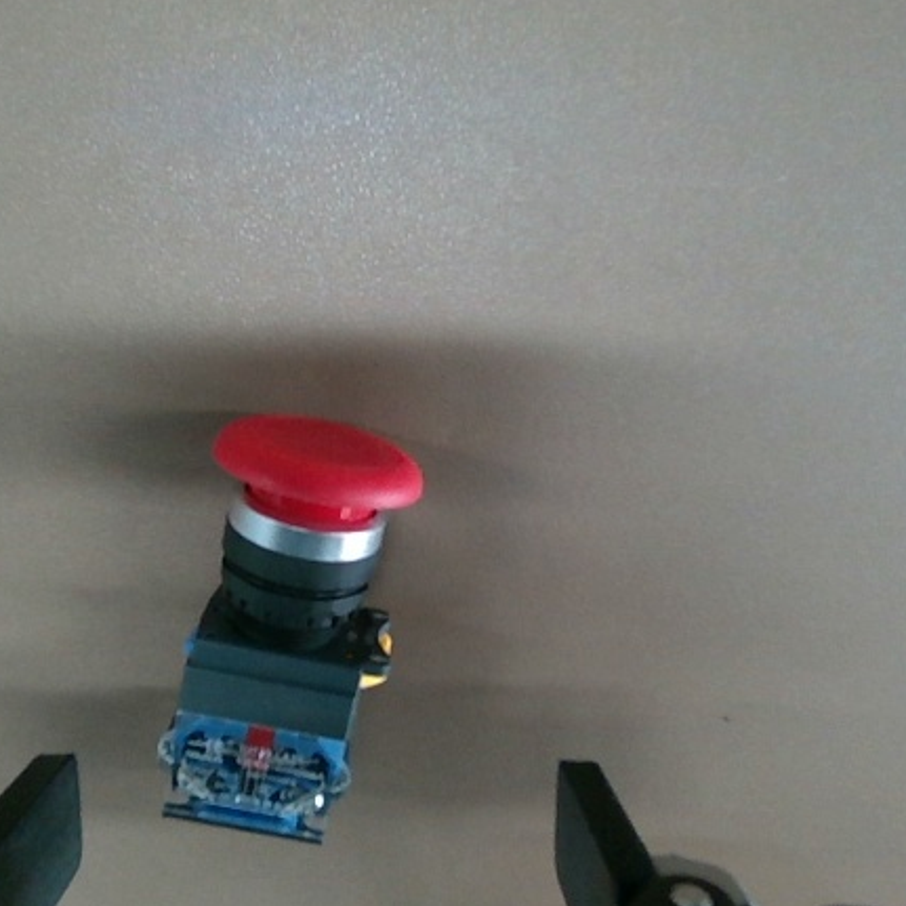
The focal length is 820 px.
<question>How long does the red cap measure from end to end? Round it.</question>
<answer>About 4 centimeters.</answer>
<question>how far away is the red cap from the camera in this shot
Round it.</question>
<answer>Roughly 14 centimeters from the viewpoint.</answer>
